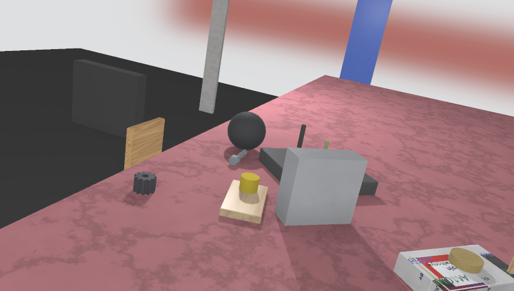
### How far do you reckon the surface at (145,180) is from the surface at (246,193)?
10.9 cm

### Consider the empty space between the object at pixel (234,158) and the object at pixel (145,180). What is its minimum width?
12.6 cm

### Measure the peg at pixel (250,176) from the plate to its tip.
1.6 cm

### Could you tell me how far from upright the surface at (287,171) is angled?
0 degrees

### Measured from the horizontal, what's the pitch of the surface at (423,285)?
90 degrees

